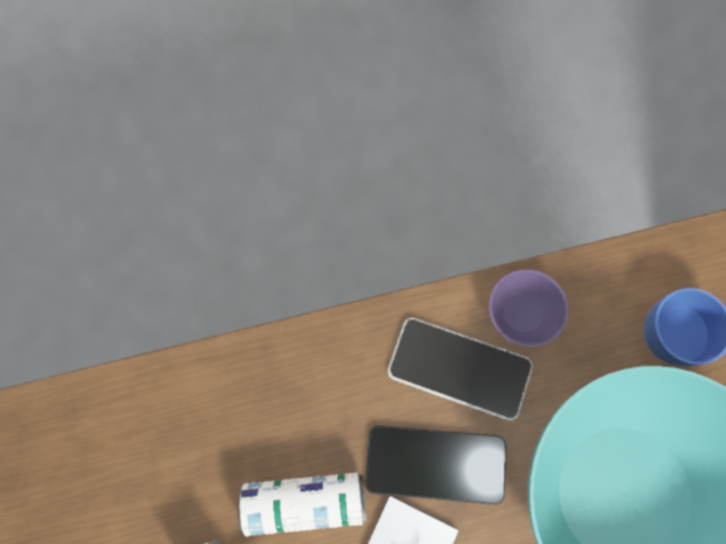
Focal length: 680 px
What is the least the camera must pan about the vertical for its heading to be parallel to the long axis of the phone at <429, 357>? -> About 68°
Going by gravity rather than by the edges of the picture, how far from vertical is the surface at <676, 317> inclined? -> About 90°
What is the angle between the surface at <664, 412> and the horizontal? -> About 54°
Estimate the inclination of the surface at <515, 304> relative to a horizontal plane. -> About 0°
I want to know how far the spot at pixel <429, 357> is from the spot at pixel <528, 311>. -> About 13 centimeters
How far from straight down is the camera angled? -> About 15°
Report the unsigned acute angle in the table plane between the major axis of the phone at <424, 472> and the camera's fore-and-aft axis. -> About 83°
